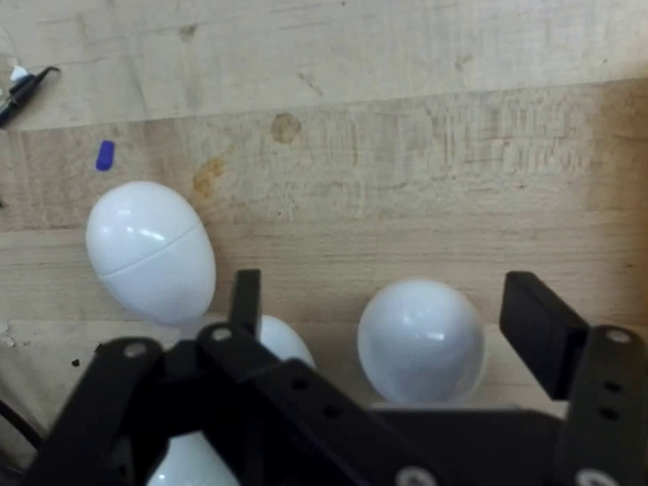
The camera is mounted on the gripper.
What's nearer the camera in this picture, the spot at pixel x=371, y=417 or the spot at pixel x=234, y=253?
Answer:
spot at pixel x=371, y=417
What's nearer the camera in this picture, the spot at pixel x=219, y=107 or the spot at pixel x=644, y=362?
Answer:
spot at pixel x=644, y=362
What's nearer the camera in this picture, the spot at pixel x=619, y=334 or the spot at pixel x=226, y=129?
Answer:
spot at pixel x=619, y=334
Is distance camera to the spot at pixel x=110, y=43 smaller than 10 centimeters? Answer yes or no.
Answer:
No.
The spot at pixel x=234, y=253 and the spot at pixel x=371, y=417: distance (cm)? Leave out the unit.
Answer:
14.7
